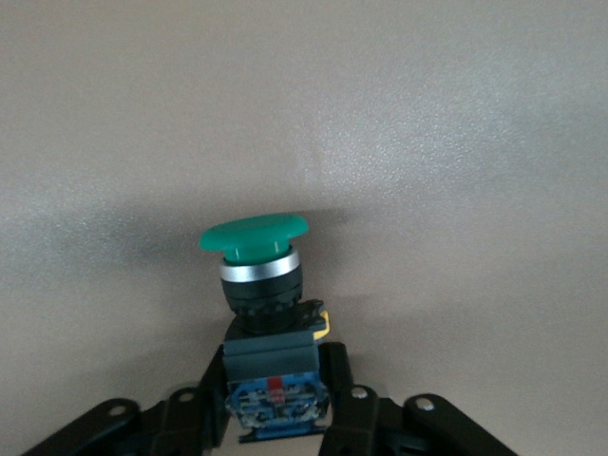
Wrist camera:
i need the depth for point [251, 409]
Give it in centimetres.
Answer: Roughly 12.6 cm.
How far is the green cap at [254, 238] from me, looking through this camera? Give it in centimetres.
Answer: About 12.2 cm from the camera.
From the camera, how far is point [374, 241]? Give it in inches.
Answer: 6.0 in, roughly.
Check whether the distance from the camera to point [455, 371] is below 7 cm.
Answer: nope
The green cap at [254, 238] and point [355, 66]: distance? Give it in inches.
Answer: Roughly 3.1 in in a straight line.
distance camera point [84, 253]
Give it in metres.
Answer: Roughly 0.154 m.
